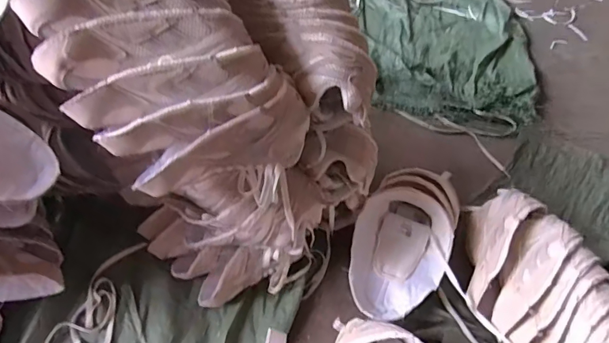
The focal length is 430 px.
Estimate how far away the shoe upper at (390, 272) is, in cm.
76.3
